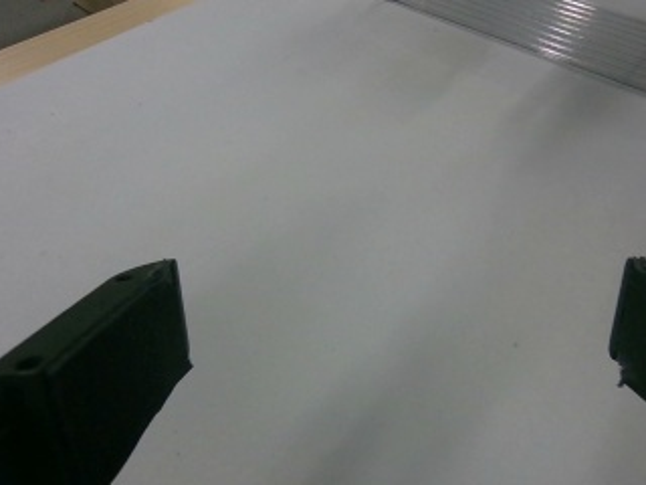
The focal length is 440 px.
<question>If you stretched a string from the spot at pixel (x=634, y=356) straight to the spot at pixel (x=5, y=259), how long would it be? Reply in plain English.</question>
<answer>Straight line: 259 millimetres.</answer>
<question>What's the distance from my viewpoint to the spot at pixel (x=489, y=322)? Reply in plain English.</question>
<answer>Approximately 186 millimetres.</answer>
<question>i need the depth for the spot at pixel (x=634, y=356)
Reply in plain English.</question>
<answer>The spot at pixel (x=634, y=356) sits about 80 millimetres away.</answer>
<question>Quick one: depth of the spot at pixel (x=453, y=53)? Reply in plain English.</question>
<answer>Its depth is about 313 millimetres.</answer>
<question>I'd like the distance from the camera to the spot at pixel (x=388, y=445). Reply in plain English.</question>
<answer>Its depth is about 160 millimetres.</answer>
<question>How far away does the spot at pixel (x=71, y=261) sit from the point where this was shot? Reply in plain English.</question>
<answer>222 millimetres.</answer>
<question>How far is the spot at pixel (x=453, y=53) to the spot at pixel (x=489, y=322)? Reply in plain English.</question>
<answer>Estimated: 217 millimetres.</answer>
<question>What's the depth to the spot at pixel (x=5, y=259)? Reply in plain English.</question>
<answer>I'd estimate 225 millimetres.</answer>
